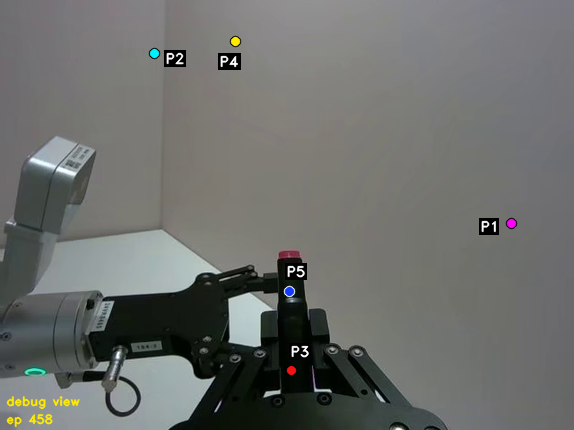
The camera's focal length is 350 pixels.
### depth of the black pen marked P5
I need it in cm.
15.5 centimeters

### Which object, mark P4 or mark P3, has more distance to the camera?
Mark P4

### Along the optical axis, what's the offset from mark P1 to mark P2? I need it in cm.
45.1 centimeters

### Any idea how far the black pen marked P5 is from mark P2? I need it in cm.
79.5 centimeters

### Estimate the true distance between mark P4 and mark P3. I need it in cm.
59.7 centimeters

